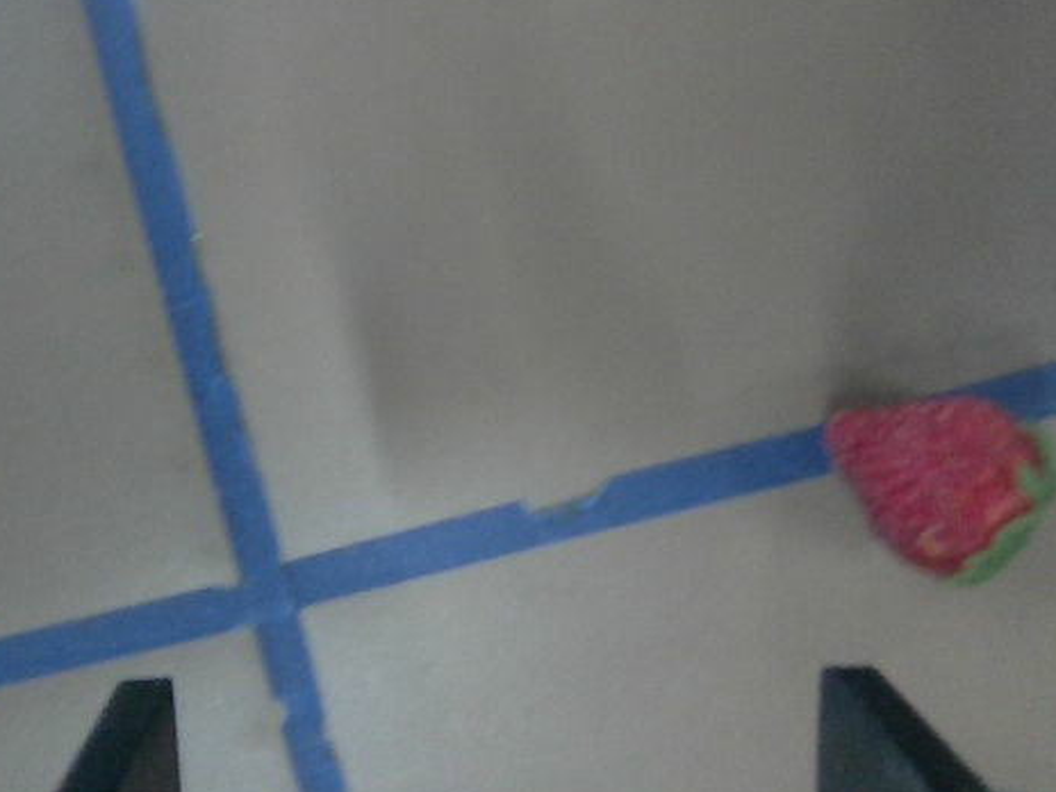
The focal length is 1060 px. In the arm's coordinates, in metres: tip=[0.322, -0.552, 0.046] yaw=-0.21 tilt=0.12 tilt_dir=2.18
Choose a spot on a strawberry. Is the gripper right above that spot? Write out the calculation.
Strawberry: pixel (957, 483)
Where the gripper would land: (496, 599)
Error right in the picture ≈ 0.079 m
Error up in the picture ≈ 0.028 m
Picture right, in the arm's axes = (cos(yaw), sin(yaw)) = (cos(-0.21), sin(-0.21)) = (0.978, -0.208)
Picture up, in the arm's axes = (-sin(yaw), cos(yaw)) = (0.208, 0.978)
Move = error right · picture right + error up · picture up = 0.079 · (0.978, -0.208) + 0.028 · (0.208, 0.978) = (0.083, 0.011) m
Goal = tip + move = (0.322, -0.552) + (0.083, 0.011) = (0.405, -0.541) m
Distance to move = √(0.083² + 0.011²) = 0.084 m
Lined up (within 0.02 m)? 0.084 ≥ 0.02, so no
